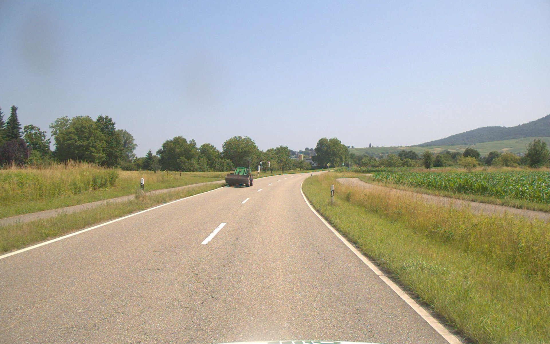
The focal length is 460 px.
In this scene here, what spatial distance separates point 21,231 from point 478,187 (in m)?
21.4

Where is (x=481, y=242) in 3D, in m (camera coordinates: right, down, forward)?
(3.76, 1.22, 8.40)

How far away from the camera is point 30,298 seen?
5.47 metres

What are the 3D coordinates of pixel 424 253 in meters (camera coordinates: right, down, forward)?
(2.49, 1.29, 7.67)

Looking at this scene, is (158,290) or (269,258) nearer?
(158,290)

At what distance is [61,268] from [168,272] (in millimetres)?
1630

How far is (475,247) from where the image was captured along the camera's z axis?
8.68 meters

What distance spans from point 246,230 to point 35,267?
590 centimetres

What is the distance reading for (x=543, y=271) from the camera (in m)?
6.61

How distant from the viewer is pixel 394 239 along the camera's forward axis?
9783mm

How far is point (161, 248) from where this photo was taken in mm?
9107

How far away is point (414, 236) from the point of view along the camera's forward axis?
35.4 ft

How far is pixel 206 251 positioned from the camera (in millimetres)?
8950

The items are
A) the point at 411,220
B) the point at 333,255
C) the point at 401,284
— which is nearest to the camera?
the point at 401,284

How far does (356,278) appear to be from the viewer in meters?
6.97

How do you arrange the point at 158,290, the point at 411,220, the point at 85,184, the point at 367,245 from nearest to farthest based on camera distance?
the point at 158,290 < the point at 367,245 < the point at 411,220 < the point at 85,184

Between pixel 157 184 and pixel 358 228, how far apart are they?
1212 inches

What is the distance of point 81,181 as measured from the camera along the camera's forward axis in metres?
26.4

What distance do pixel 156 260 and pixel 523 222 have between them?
636cm

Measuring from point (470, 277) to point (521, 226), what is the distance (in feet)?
6.34

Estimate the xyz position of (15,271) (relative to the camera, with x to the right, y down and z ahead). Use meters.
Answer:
(-3.79, 1.38, 6.81)

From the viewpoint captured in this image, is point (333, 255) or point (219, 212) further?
point (219, 212)
